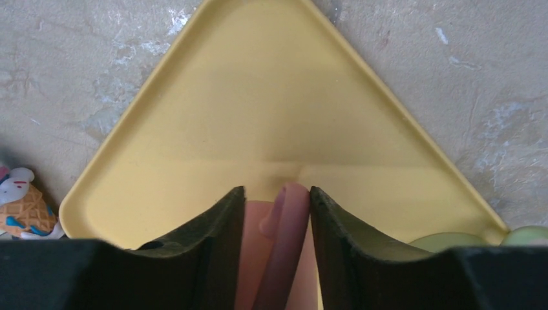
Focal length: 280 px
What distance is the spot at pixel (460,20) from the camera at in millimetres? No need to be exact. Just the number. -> 130
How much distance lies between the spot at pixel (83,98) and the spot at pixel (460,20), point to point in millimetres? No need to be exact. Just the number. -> 204
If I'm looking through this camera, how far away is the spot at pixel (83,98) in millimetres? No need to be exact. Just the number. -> 161
